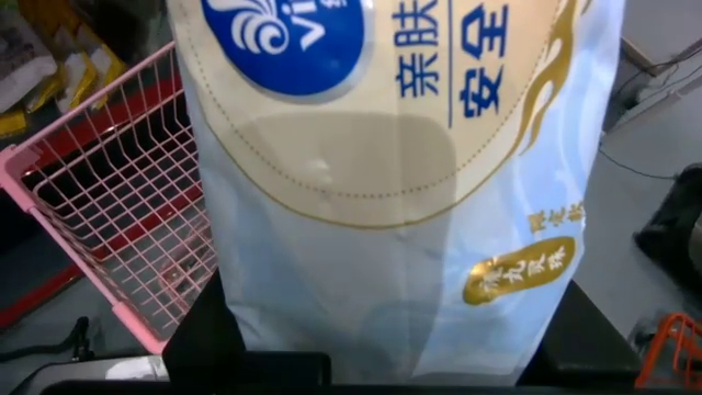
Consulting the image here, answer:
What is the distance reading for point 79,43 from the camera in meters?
0.678

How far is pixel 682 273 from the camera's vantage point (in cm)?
143.4

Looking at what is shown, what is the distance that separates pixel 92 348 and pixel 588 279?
1600mm

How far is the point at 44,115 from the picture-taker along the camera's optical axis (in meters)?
0.663

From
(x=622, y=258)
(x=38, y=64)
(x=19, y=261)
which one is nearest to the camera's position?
(x=38, y=64)

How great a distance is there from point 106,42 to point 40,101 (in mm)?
160

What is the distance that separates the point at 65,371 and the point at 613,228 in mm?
1762

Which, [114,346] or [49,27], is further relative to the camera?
[114,346]

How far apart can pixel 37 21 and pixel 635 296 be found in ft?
6.288

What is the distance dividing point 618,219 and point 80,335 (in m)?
1.828

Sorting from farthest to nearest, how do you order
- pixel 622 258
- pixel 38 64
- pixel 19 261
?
pixel 622 258 → pixel 19 261 → pixel 38 64

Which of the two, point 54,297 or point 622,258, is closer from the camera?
point 54,297

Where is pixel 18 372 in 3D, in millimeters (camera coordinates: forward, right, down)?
(917, -823, 432)

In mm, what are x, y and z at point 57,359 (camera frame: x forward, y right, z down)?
(937, -747, 411)

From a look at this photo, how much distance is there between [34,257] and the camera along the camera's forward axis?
36.56 inches

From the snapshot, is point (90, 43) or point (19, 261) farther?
point (19, 261)

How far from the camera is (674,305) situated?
139.6 cm

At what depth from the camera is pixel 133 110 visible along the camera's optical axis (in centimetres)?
72.0

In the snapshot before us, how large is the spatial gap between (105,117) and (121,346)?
2.124 ft

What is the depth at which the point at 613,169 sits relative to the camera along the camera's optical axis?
1.480 meters

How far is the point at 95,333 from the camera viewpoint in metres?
0.981

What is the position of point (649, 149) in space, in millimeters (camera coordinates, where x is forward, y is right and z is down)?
(1546, 1270, -207)

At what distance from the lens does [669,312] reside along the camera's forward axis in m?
1.388
